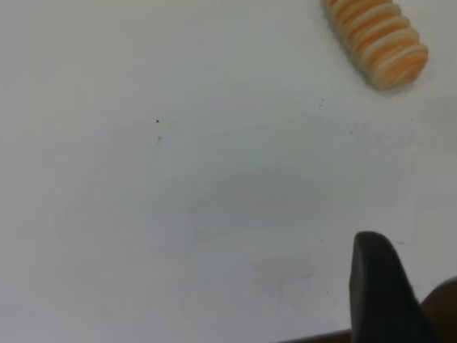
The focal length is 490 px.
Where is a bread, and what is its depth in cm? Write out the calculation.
Pixel: (379, 39)
Opposite edges: (345, 46), (399, 9)
Size in pixels = √((399 − 345)² + (46 − 9)²) = 65 px
Real size ≈ 6.2 cm
Depth = focal length × real size / size in pixels = 490 × 6.2 / 65 = 46.7 cm
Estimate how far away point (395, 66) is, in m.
0.470
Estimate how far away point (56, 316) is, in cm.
42.7
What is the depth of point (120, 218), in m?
0.461
